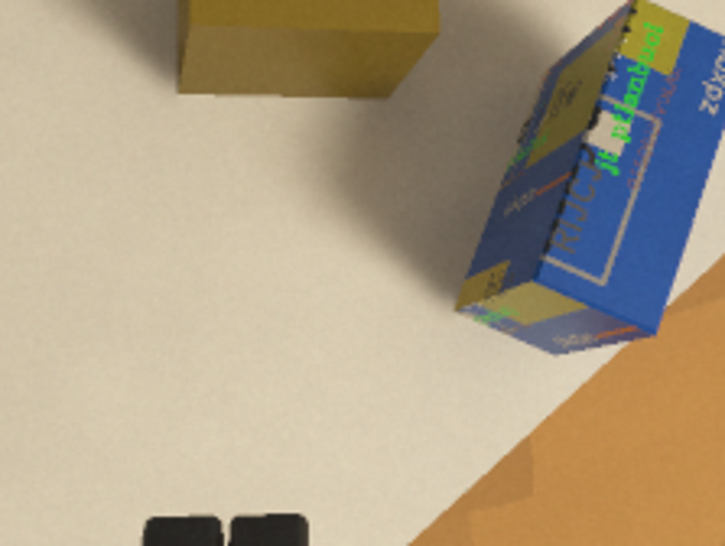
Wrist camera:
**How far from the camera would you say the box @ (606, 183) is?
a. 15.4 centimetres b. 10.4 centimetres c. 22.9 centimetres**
c. 22.9 centimetres

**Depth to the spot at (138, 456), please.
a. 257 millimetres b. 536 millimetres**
a. 257 millimetres

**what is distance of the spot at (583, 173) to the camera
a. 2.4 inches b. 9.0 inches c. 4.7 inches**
b. 9.0 inches

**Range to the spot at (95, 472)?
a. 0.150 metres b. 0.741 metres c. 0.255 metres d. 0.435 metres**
c. 0.255 metres

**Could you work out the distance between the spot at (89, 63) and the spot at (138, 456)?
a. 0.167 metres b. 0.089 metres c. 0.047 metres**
b. 0.089 metres

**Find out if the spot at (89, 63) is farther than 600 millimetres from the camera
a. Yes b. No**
b. No

